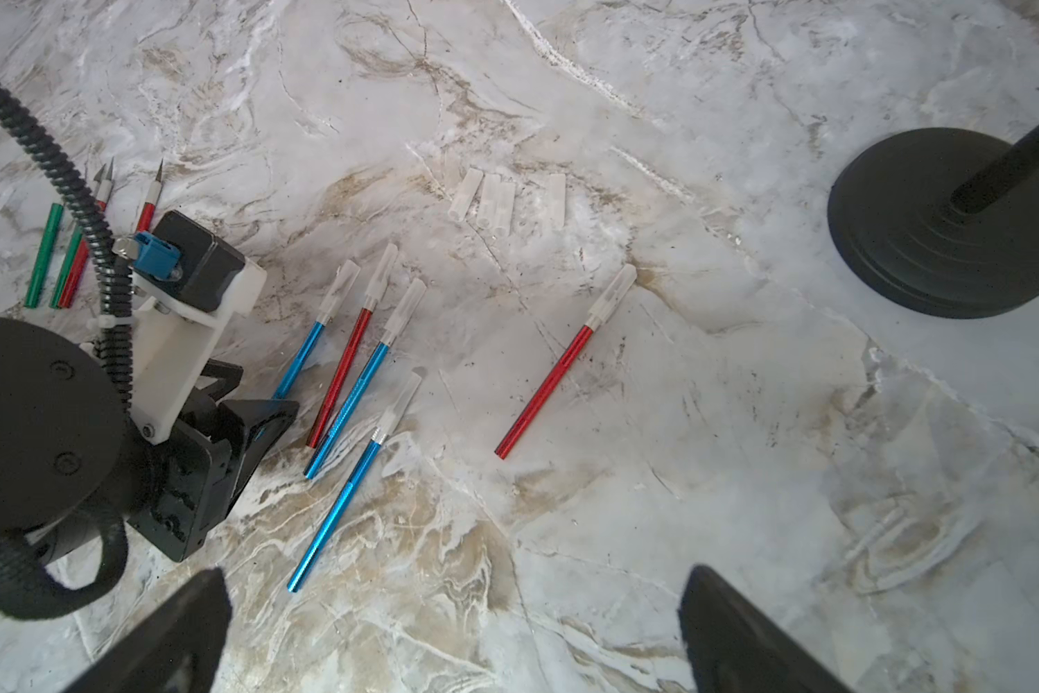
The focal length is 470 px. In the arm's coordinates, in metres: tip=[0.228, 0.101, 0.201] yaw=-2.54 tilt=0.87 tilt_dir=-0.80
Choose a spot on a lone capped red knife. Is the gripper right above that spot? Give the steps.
Lone capped red knife: pixel (550, 390)
Spot straight below the gripper: (523, 557)
Offset right in the image ≈ 0.021 m
Offset up in the image ≈ 0.089 m
Image right, in the arm's axes = (cos(yaw), sin(yaw)) = (cos(-2.54), sin(-2.54)) = (-0.824, -0.566)
Image up, in the arm's axes = (-sin(yaw), cos(yaw)) = (0.566, -0.824)
Move = offset right * image right + offset up * image up = 0.021 * (-0.824, -0.566) + 0.089 * (0.566, -0.824) = (0.033, -0.085) m
Goal = tip + move = (0.228, 0.101) + (0.033, -0.085) = (0.261, 0.016) m
Length of the move = sqrt(0.033^2 + (-0.085)^2) = 0.091 m
Lined up (within 0.02 m)? 0.091 >= 0.02, so no
